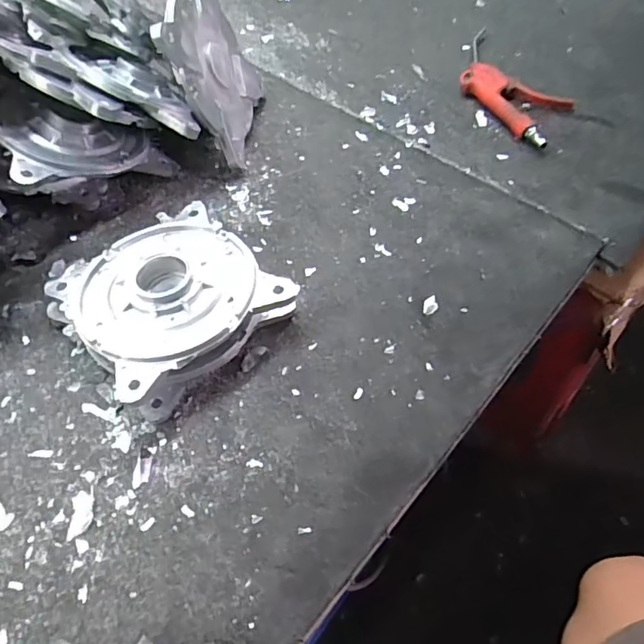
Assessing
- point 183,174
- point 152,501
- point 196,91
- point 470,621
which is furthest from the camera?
point 470,621

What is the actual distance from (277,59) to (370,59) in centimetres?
11.3

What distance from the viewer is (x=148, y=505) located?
0.354 metres

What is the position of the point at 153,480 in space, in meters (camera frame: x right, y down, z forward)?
(-0.114, 0.107, 0.363)

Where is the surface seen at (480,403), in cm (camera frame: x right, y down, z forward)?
(11.9, 6.1, 40.2)

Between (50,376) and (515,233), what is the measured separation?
1.345ft

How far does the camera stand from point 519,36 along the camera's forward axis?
26.57 inches

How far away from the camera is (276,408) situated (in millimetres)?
397

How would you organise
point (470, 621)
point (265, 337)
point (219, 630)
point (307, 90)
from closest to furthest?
1. point (219, 630)
2. point (265, 337)
3. point (307, 90)
4. point (470, 621)

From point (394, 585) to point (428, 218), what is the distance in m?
0.710

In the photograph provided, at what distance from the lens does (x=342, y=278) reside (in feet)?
1.526

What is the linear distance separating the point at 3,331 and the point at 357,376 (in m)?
0.283

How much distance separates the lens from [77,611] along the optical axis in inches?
12.52

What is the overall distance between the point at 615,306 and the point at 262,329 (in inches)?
20.00

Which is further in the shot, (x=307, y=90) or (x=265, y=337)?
(x=307, y=90)

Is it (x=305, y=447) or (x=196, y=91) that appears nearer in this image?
(x=305, y=447)

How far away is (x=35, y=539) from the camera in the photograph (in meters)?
0.340

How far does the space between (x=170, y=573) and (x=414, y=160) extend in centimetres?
43.0

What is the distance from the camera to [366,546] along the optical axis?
343mm

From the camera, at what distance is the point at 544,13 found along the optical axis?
27.56 inches

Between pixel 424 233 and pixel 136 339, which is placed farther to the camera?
pixel 424 233

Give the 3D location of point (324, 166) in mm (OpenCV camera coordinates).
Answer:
(3, -158, 546)

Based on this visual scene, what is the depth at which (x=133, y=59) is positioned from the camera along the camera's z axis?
0.499 metres
